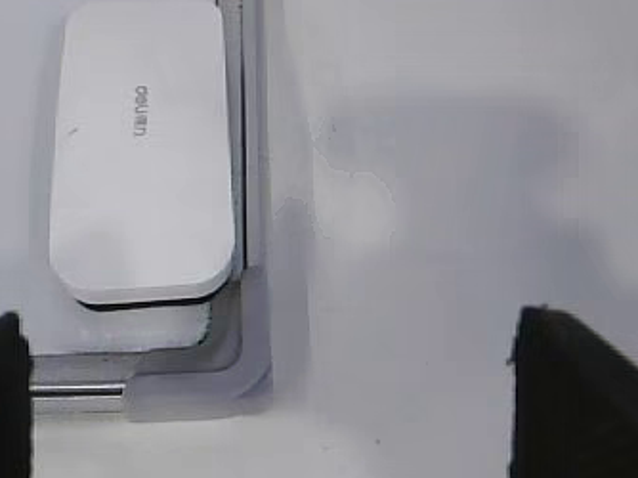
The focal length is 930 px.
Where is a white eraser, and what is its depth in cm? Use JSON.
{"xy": [144, 217], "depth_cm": 31.3}
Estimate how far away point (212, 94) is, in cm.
34.5
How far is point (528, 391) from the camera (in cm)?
11.2
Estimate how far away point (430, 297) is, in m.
0.333
